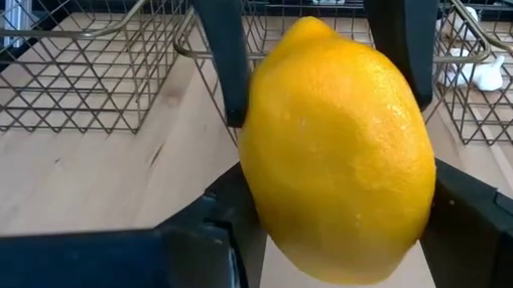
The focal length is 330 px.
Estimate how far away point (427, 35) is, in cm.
8.3
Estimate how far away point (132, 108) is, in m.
0.354
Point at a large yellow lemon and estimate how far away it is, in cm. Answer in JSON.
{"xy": [337, 154], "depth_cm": 7.1}
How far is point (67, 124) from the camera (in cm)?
33.3
